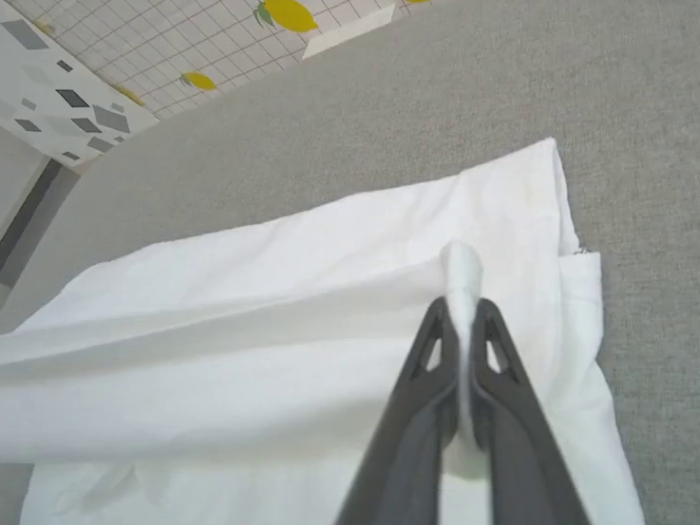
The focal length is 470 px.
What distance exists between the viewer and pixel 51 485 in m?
0.33

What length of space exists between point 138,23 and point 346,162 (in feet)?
3.41

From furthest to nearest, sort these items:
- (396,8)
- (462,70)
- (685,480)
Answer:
(396,8) → (462,70) → (685,480)

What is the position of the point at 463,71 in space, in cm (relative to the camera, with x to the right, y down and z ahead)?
(7.1, -12.0, 28.7)

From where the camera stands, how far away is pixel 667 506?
12.8 centimetres

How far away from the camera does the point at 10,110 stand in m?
1.53

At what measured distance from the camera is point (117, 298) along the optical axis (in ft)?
1.12

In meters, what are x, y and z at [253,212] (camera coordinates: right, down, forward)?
(-0.065, -0.035, 0.345)

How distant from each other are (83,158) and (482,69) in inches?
67.05

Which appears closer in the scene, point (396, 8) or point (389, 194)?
point (389, 194)

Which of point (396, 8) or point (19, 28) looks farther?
point (19, 28)

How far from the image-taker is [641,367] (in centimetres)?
14.8

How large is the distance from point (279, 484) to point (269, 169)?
226 millimetres

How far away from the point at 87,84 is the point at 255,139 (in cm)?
117.3

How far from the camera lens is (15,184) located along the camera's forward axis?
2.04m

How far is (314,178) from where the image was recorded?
320mm

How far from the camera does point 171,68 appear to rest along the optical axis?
4.011 ft
